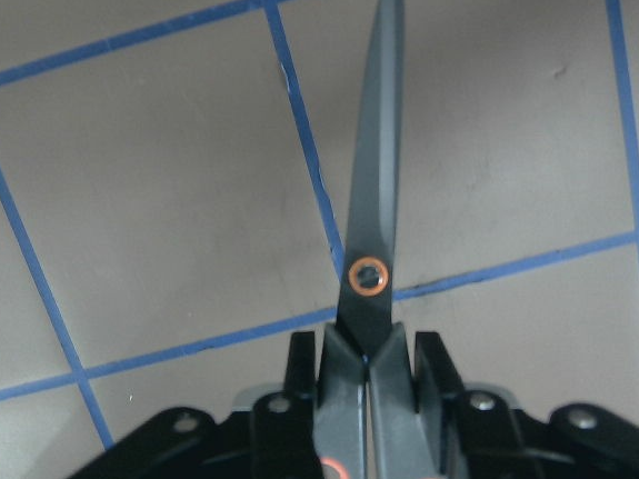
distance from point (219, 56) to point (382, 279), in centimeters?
~28.7 centimeters.
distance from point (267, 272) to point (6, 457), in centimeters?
~28.6 centimeters.
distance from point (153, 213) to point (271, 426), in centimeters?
~32.9 centimeters.
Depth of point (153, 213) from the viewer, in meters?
~0.402 meters.
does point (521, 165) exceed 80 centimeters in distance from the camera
No.
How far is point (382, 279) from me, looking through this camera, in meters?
~0.141 meters.
